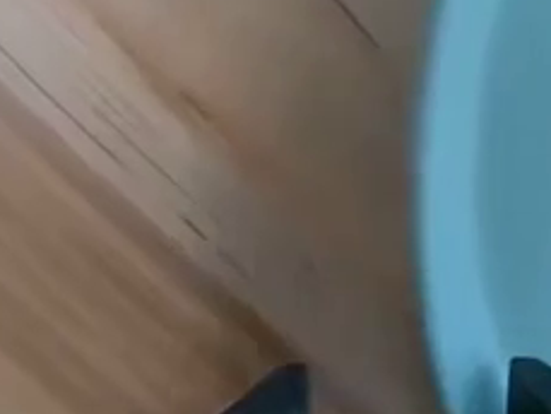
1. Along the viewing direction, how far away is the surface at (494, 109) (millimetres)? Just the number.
104
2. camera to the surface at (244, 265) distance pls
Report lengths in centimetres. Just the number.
11.1
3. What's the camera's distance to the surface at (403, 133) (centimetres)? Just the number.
10.8
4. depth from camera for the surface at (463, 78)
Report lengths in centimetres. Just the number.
10.1
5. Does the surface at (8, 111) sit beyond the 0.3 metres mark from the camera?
nope
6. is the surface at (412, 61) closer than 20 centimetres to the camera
yep
